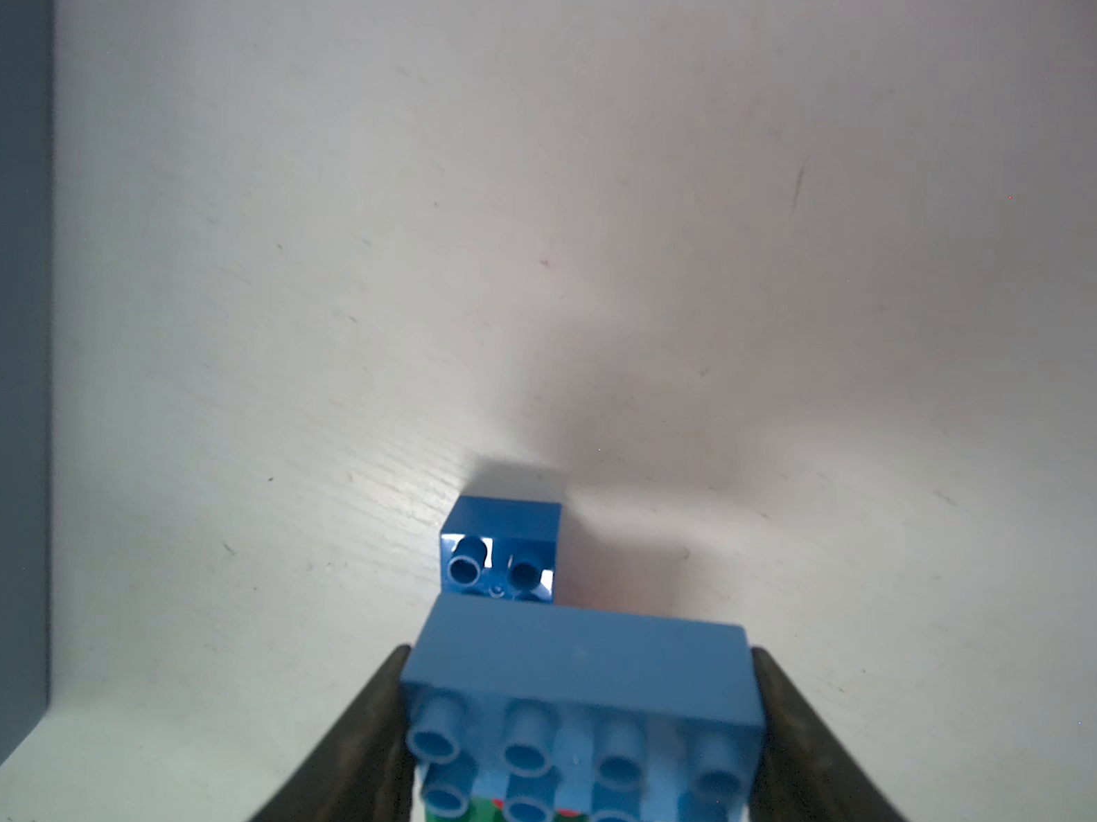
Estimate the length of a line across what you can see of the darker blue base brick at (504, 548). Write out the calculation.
Real size ≈ 3.1 cm
Edges: (439, 544), (557, 553)
Size in pixels = √((557 − 439)² + (553 − 544)²) = 118 px
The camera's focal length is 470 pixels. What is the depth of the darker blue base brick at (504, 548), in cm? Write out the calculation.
Distance = focal length × real size / size in pixels = 470 × 3.1 / 118 = 12.3 cm
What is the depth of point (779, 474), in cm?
13.6
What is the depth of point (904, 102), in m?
0.108
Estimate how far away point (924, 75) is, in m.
0.106
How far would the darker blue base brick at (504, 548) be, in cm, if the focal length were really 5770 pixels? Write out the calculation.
Distance = focal length × real size / size in pixels = 5770 × 3.1 / 118 = 151.6 cm
